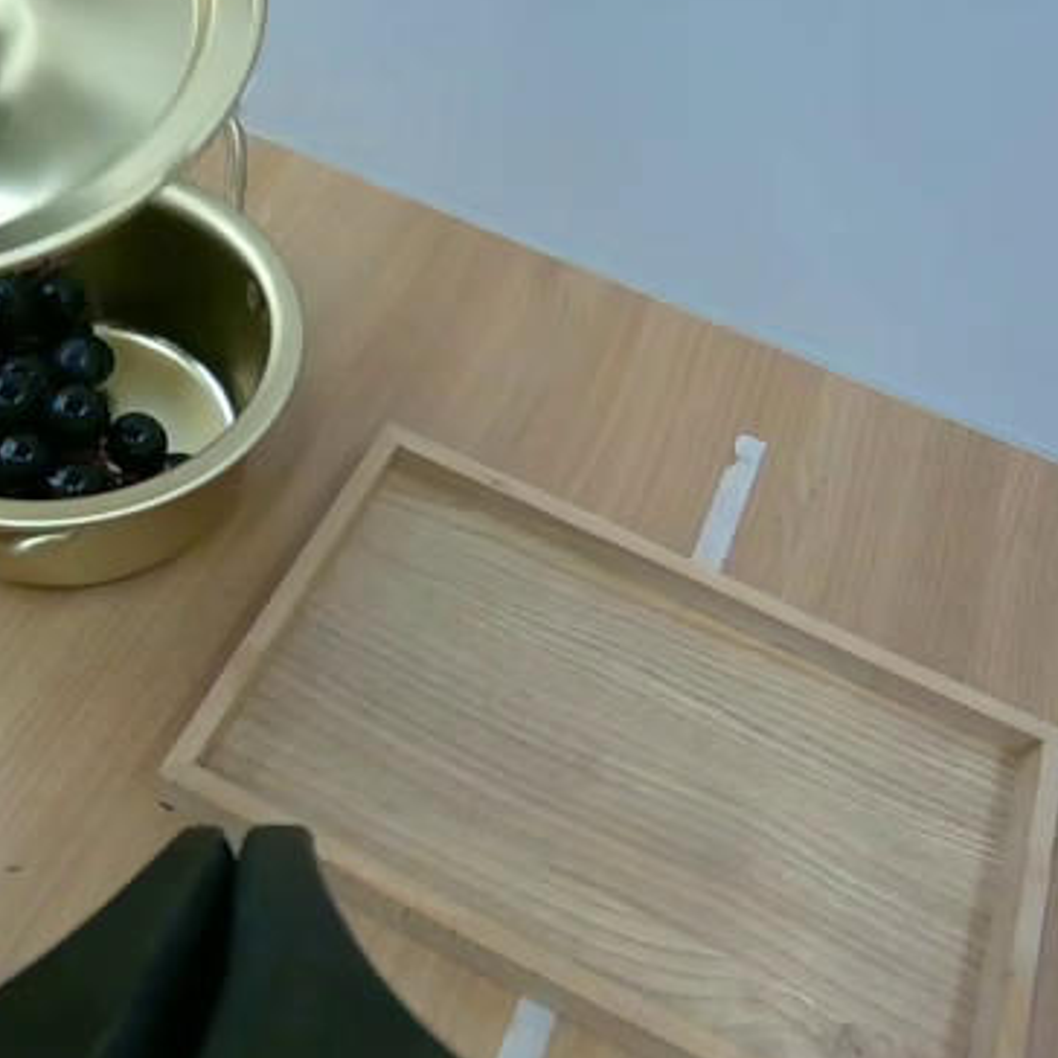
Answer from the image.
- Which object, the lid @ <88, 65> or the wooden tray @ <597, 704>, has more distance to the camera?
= wooden tray
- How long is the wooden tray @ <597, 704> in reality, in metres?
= 0.259
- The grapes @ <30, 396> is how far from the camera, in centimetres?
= 37.5
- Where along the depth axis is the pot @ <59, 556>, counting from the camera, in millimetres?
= 364
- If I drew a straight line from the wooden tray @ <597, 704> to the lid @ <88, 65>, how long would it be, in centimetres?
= 24.8
